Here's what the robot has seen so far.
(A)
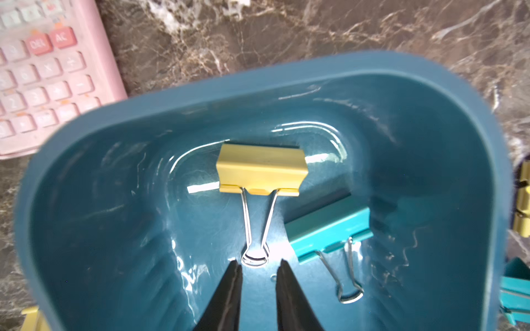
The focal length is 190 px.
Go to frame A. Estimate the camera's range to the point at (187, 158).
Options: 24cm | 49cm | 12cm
12cm
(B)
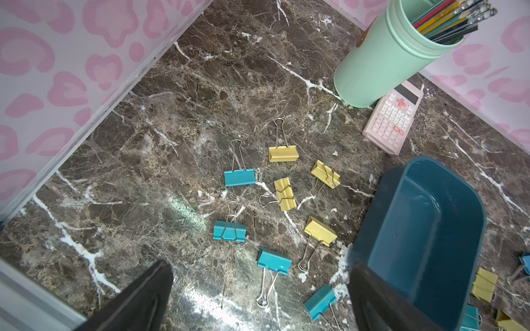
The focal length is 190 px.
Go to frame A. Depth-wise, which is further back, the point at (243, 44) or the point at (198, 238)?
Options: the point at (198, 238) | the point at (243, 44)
the point at (198, 238)
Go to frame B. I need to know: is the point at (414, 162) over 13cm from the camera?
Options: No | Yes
Yes
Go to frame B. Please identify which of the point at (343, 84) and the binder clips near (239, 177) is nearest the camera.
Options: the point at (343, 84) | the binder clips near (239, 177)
the binder clips near (239, 177)
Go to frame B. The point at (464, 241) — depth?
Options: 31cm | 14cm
31cm
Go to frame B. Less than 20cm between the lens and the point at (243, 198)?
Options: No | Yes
No
